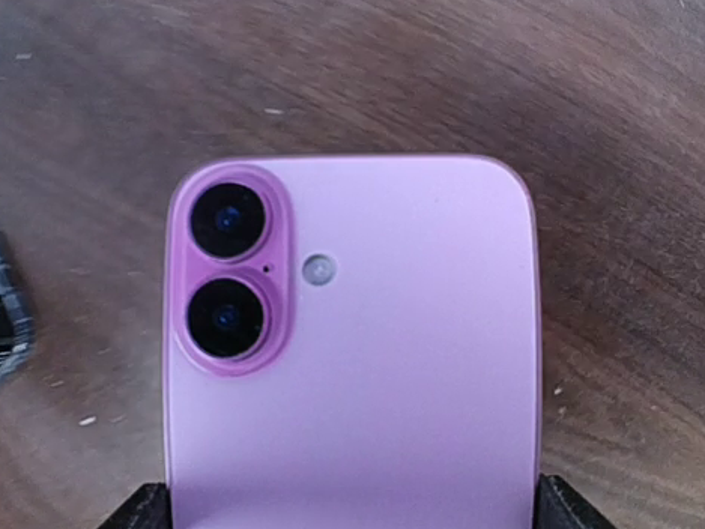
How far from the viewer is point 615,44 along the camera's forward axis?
0.168m

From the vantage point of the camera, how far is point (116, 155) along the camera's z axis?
0.677ft

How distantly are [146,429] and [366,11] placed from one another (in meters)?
0.197

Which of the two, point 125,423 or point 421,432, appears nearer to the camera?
point 421,432

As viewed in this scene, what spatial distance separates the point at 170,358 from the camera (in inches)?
3.46

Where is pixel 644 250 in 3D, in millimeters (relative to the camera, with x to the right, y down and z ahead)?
(106, -4, 165)

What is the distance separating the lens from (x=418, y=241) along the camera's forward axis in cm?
8.9

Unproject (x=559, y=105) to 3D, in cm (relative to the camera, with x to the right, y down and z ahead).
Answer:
(7.7, -5.8, 17.2)

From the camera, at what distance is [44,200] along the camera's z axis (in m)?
0.214

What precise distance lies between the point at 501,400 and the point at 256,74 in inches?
6.42

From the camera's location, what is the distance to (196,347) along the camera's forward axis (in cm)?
8.6

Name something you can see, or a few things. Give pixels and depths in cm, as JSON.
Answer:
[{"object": "purple phone", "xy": [354, 335], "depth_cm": 8.7}]

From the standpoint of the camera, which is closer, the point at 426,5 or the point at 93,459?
the point at 426,5

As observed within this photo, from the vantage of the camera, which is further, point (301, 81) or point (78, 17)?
point (78, 17)

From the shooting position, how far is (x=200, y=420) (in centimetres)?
8.6

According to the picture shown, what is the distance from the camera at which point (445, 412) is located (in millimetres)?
85

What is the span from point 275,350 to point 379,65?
13.7 centimetres

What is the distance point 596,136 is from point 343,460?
14.9 centimetres
